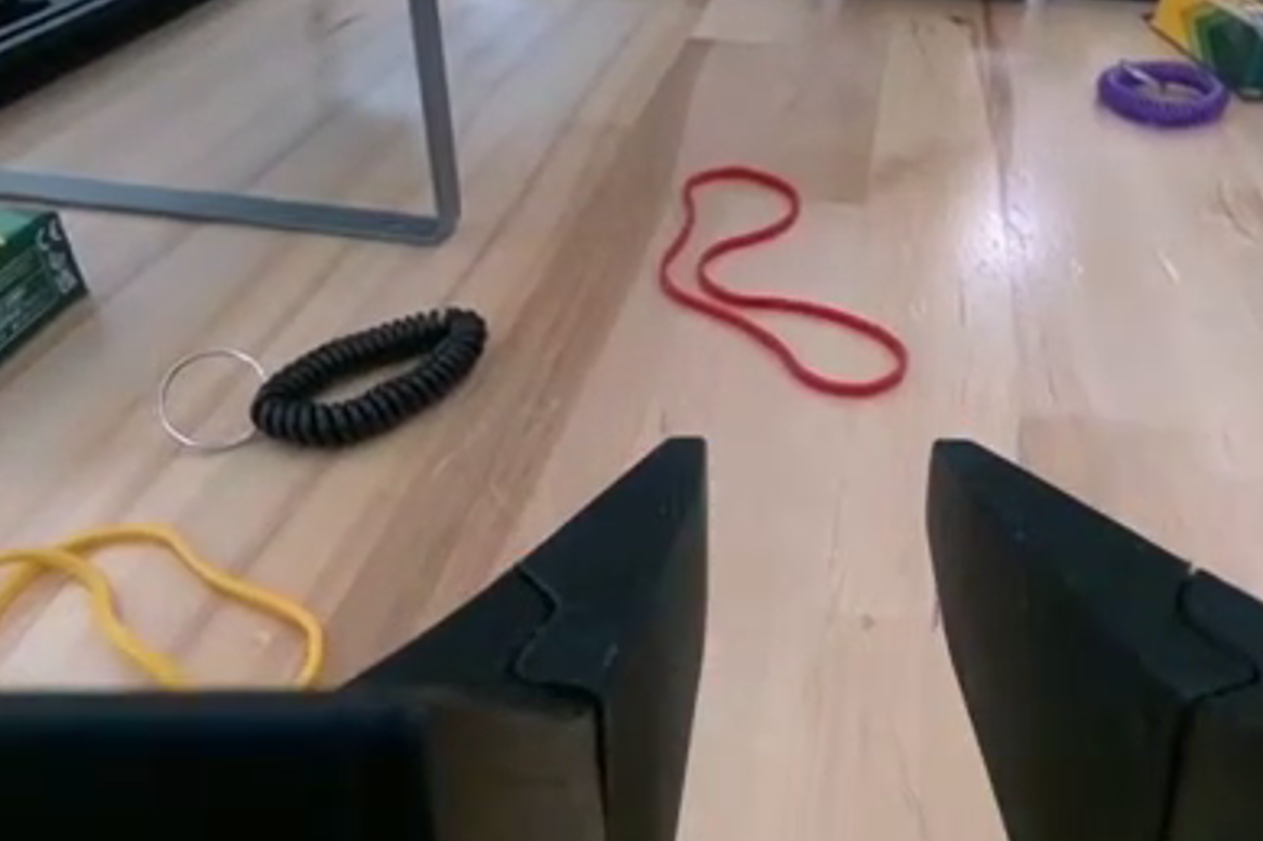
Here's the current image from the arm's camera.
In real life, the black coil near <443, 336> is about 2.3 inches long.
